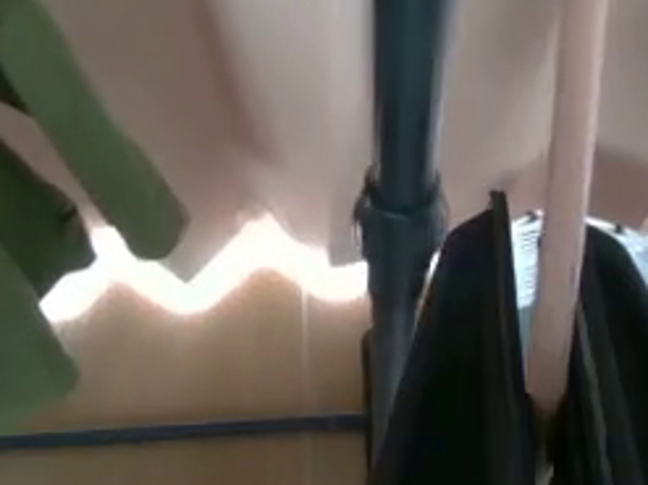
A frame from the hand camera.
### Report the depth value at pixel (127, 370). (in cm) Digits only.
102.1

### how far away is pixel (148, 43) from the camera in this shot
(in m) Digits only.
0.627

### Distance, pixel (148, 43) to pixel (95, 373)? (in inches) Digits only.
20.0

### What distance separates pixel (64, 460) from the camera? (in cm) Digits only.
99.4

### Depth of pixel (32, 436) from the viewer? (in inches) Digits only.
39.4

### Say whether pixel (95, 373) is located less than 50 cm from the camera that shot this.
no

